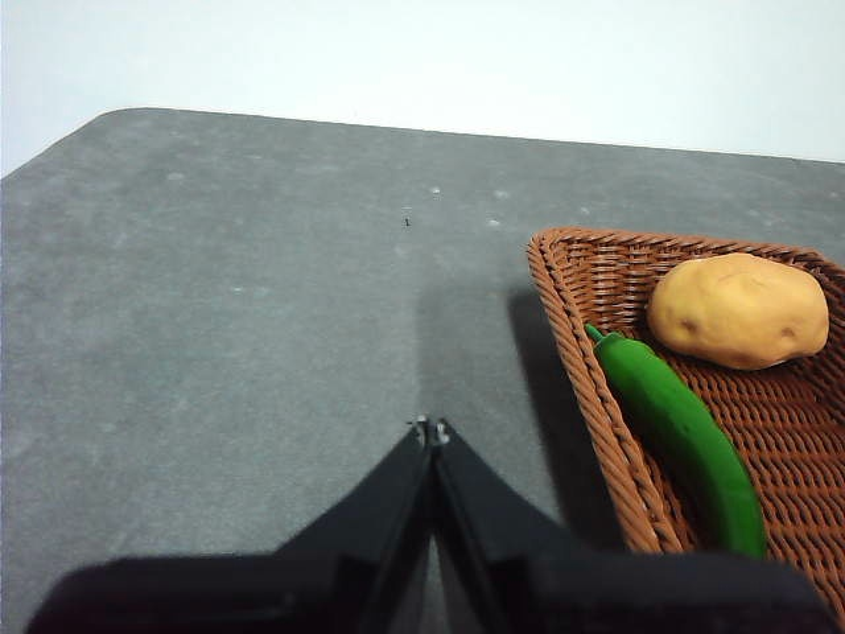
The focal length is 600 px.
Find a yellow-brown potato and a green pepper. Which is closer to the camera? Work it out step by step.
Yellow-brown potato: pixel (741, 311), depth ≈ 31.2 cm
Green pepper: pixel (676, 425), depth ≈ 26.4 cm
Depths: 26.4 < 31.2
Answer: green pepper
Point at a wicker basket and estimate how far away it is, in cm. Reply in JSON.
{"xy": [782, 412], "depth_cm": 31.7}
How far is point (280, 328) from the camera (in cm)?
35.7
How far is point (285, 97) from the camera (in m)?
0.708
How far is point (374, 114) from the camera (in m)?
0.726
